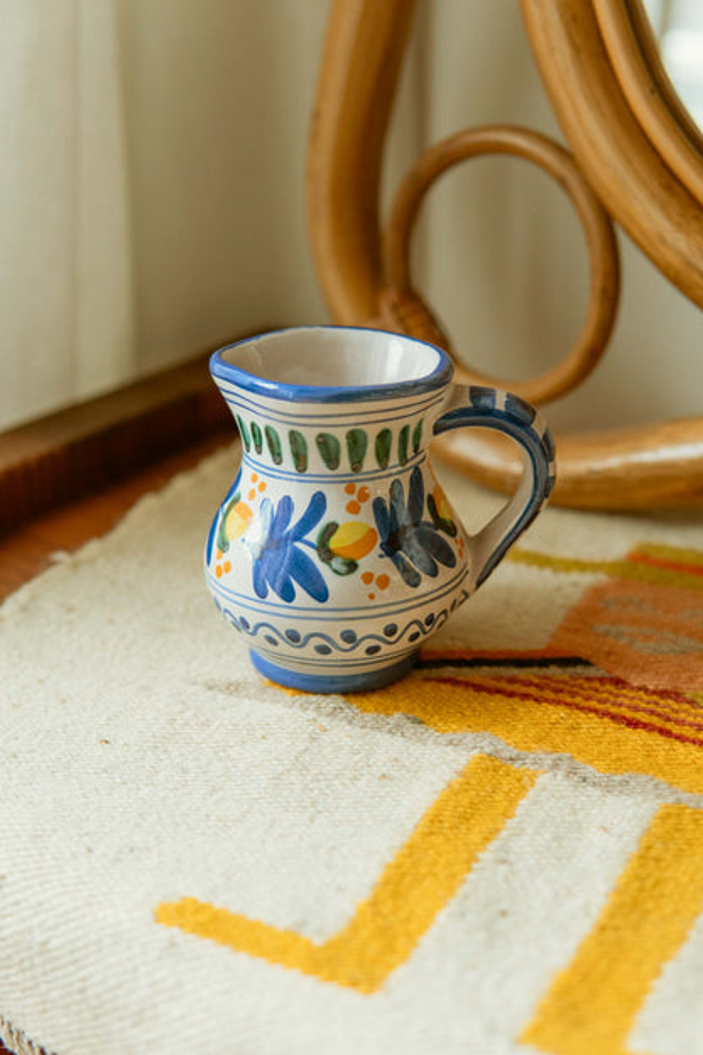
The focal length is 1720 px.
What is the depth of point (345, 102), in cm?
64.2
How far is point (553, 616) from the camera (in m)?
0.566
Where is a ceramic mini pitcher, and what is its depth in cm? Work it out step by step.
Location: (354, 502)
Edges: (320, 688), (381, 333)
Size in pixels = √((381 - 320)² + (688 - 333)²) = 360 px
Actual size ≈ 10.3 cm
Depth = focal length × actual size / size in pixels = 1720 × 10.3 / 360 = 49.2 cm
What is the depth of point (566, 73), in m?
0.567
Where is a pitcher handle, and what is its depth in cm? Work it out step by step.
Location: (533, 469)
Edges: (487, 577), (497, 389)
Size in pixels = √((497 - 487)² + (577 - 389)²) = 188 px
Actual size ≈ 5.6 cm
Depth = focal length × actual size / size in pixels = 1720 × 5.6 / 188 = 51.2 cm
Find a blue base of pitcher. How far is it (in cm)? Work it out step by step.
Location: (333, 678)
Edges: (257, 670), (408, 673)
Size in pixels = √((408 - 257)² + (673 - 670)²) = 151 px
Actual size ≈ 4.5 cm
Depth = focal length × actual size / size in pixels = 1720 × 4.5 / 151 = 51.3 cm
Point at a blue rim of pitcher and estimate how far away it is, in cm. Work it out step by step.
Location: (332, 391)
Edges: (210, 371), (452, 376)
Size in pixels = √((452 - 210)² + (376 - 371)²) = 242 px
Actual size ≈ 6.7 cm
Depth = focal length × actual size / size in pixels = 1720 × 6.7 / 242 = 47.6 cm
